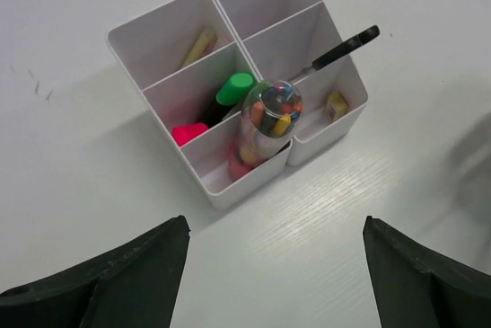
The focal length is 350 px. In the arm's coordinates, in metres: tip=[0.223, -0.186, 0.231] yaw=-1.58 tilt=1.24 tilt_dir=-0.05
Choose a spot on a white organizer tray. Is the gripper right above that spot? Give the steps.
White organizer tray: at (274, 29)
Spot straight below the gripper: (259, 278)
Gap right in the picture ≈ 0.005 m
Gap up in the picture ≈ 0.211 m
Picture right, in the arm's axes = (cos(yaw), sin(yaw)) = (cos(-1.58), sin(-1.58)) = (-0.009, -1.000)
Picture up, in the arm's axes = (-sin(yaw), cos(yaw)) = (1.000, -0.009)
Move = gap right * picture right + gap up * picture up = 0.005 * (-0.009, -1.000) + 0.211 * (1.000, -0.009) = (0.211, -0.007) m
Goal = tip + move = (0.223, -0.186) + (0.211, -0.007) = (0.434, -0.193) m
Length of the move = sqrt(0.211^2 + (-0.007)^2) = 0.211 m
Lined up (within 0.02 m)? 0.211 >= 0.02, so no
